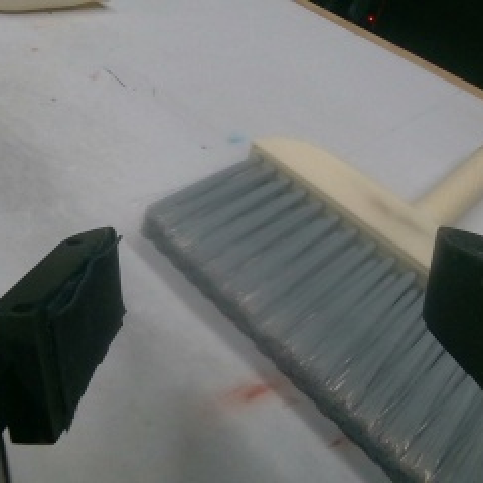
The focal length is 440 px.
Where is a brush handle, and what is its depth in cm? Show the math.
Position in the image: (459, 190)
Opposite edges: (458, 168), (481, 196)
Size in pixels = √((481 − 458)² + (196 − 168)²) = 36 px
Physical size ≈ 2.0 cm
Depth = focal length × physical size ÷ size in pixels = 440 × 2.0 ÷ 36 = 24.4 cm
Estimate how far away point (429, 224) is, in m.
0.190
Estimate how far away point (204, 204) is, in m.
0.178
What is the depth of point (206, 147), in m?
0.236
